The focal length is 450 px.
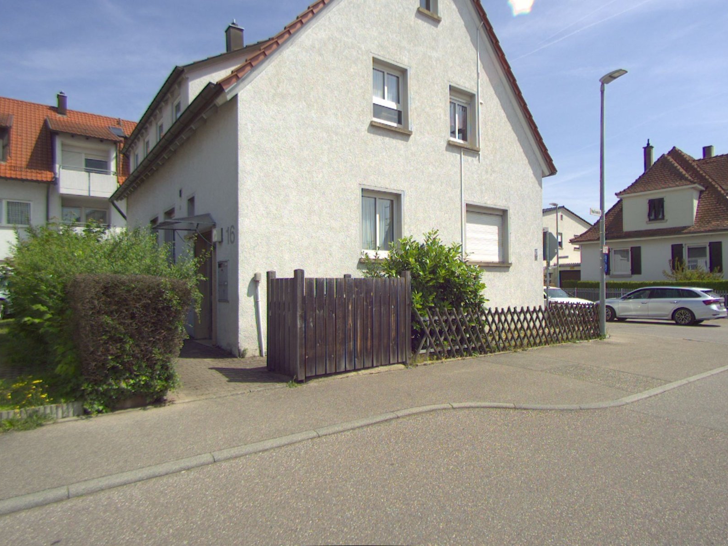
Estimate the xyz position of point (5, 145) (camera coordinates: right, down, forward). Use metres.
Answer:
(-17.59, -6.02, 21.96)

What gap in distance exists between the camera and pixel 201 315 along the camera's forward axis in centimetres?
940

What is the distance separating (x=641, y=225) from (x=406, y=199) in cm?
2432

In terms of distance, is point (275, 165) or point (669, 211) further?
point (669, 211)

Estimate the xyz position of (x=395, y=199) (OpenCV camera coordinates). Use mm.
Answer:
(688, -1531, 9818)

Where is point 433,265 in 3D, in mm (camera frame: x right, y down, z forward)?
(1274, -127, 8203)

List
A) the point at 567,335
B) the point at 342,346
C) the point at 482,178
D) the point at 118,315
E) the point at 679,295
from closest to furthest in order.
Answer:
1. the point at 118,315
2. the point at 342,346
3. the point at 567,335
4. the point at 482,178
5. the point at 679,295

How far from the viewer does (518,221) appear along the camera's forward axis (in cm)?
1234

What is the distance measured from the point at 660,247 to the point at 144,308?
3006 centimetres

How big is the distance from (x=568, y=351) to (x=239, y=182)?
674 centimetres

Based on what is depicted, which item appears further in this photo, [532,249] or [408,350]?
[532,249]

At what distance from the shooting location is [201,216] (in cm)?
892

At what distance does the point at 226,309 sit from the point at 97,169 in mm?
24642

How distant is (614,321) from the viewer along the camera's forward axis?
53.6 feet

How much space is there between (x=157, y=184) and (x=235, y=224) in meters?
5.86

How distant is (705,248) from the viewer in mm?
25377

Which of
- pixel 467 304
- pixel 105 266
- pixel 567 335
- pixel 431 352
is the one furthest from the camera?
pixel 567 335

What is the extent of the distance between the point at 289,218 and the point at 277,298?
6.88 feet

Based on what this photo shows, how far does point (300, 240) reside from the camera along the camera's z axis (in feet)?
27.1

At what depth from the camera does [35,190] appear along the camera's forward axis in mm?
21772

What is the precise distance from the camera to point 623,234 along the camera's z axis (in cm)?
2818

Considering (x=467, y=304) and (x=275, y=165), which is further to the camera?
(x=467, y=304)

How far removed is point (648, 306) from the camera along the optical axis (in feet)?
58.1
